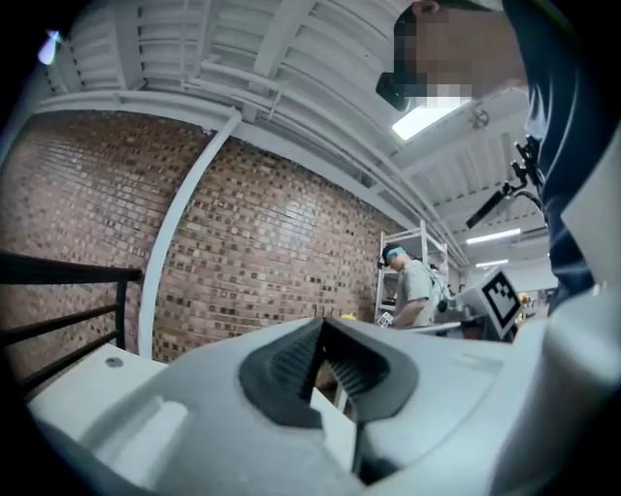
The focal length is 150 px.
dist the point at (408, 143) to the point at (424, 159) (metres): 0.33
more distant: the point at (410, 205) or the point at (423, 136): point at (410, 205)
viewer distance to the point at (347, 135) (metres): 1.36
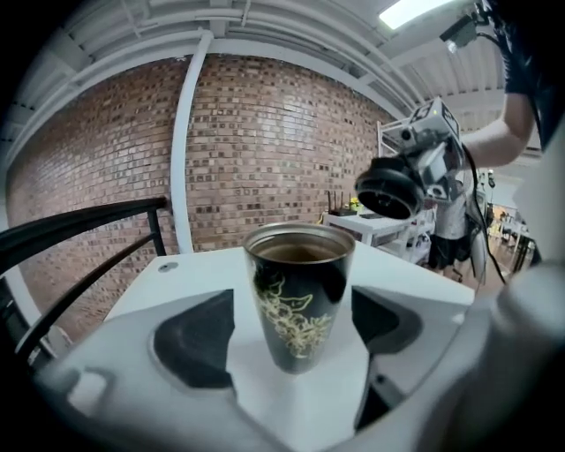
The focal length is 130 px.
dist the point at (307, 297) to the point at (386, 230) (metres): 1.08
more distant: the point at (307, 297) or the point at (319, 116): point at (319, 116)
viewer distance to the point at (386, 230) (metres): 0.85
